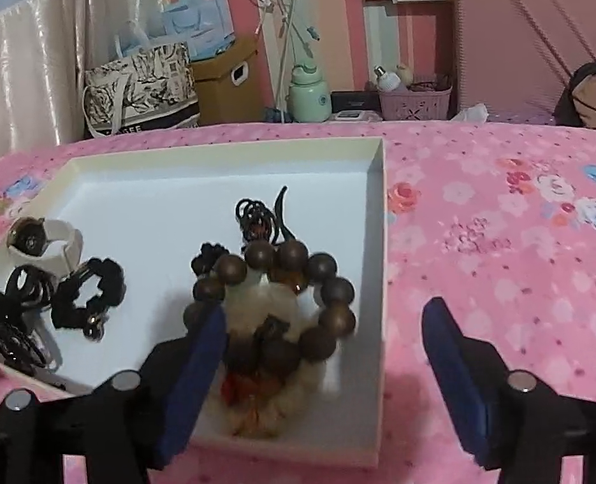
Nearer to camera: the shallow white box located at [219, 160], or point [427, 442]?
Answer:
Point [427, 442]
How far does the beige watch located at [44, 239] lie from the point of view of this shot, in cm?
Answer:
29.8 cm
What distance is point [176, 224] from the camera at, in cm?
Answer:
30.8 cm
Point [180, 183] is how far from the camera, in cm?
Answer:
34.9 cm
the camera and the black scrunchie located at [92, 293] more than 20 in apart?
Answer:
No
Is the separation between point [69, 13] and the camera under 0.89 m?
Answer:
Yes
